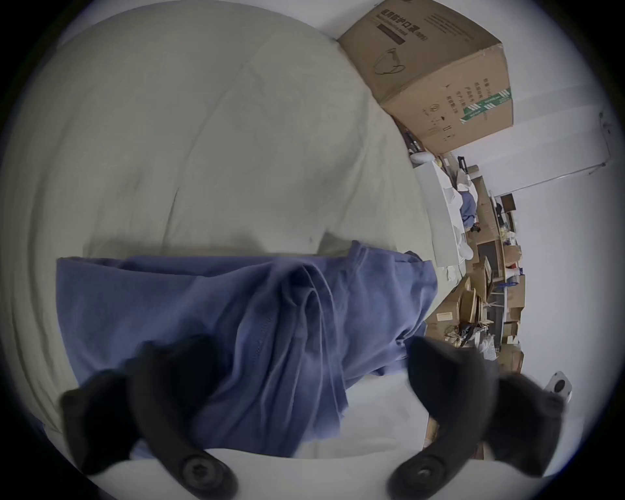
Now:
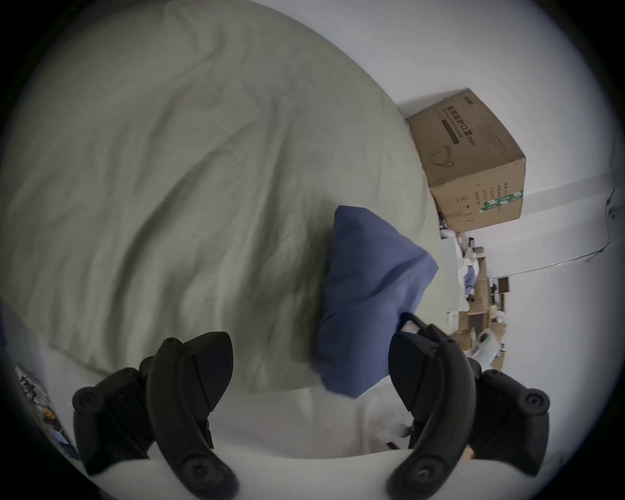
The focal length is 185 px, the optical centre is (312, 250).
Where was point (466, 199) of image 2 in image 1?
[438, 109]
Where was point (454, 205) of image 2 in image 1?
[424, 120]
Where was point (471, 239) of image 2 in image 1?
[460, 159]
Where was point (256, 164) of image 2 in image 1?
out of view
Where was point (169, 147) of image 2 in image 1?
out of view
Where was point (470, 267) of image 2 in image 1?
[465, 193]
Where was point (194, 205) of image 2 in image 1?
out of view
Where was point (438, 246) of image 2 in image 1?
[410, 179]
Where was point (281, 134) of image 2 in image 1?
out of view
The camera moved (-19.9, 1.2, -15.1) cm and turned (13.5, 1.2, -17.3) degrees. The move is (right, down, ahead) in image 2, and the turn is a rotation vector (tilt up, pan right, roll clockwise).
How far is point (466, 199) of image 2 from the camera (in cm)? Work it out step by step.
Same point in image 1: (438, 109)
Lens distortion: too large to triangulate
Depth ≈ 66.0 cm
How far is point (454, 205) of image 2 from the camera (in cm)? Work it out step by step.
Same point in image 1: (424, 120)
Lens distortion: too large to triangulate
Depth ≈ 73.0 cm
